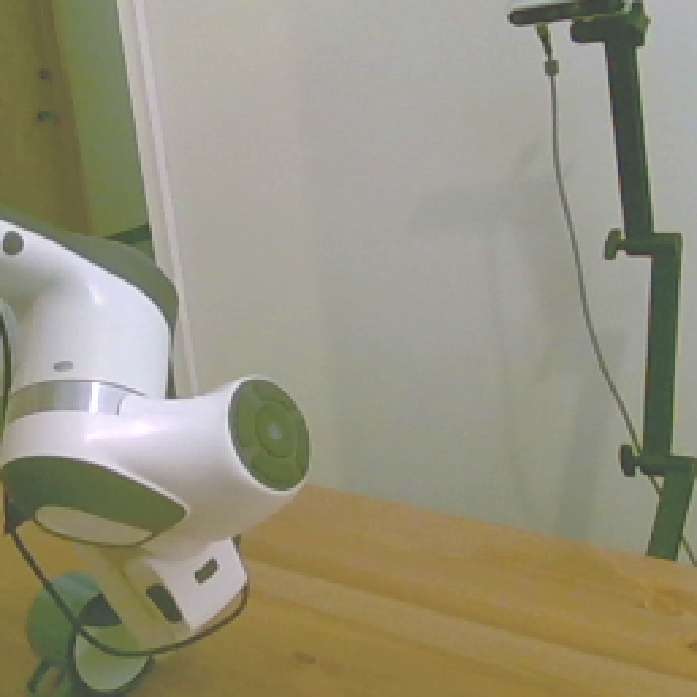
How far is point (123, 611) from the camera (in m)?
0.785
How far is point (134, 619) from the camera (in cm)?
77.9
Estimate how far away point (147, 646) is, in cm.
78.2
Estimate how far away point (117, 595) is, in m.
0.780
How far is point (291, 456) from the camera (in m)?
0.622
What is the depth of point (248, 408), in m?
0.613
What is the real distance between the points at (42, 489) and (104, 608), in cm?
25.8
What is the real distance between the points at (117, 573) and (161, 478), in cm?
19.3
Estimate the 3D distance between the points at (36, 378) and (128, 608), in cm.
24.3
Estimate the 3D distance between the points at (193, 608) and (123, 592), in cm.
7.8
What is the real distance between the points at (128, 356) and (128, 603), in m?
0.239
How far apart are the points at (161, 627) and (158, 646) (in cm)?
2.0
